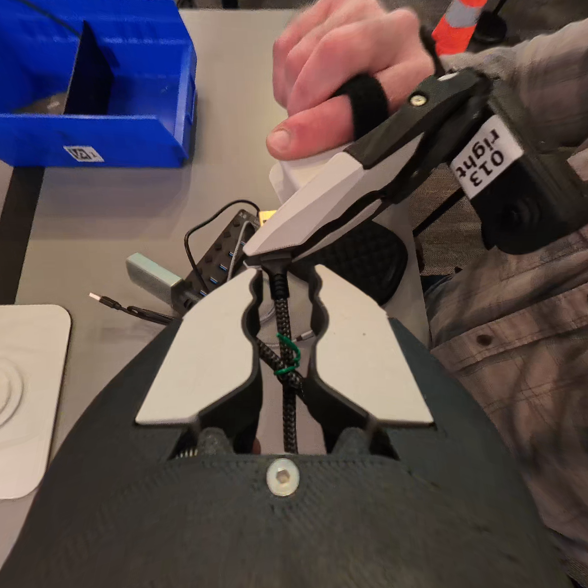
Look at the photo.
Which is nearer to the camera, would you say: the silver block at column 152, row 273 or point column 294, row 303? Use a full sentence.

Of the silver block at column 152, row 273 and point column 294, row 303, nearest the camera position is the silver block at column 152, row 273.

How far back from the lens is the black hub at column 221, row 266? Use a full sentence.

The camera is separated from the black hub at column 221, row 266 by 0.36 metres.

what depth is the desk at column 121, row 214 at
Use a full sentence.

The range from the camera to the desk at column 121, row 214 is 0.39 metres.

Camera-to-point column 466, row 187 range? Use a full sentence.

Relative to the camera, point column 466, row 187 sits at a depth of 0.18 metres.

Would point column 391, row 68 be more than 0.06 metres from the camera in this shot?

Yep.

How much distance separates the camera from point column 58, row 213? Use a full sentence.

From where the picture was taken, point column 58, row 213 is about 0.39 metres away.

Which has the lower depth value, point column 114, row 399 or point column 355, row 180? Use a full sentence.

Point column 114, row 399 and point column 355, row 180 differ in depth, and the closer of them is point column 114, row 399.

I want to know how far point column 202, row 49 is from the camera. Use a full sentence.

The range from the camera to point column 202, row 49 is 0.48 metres.

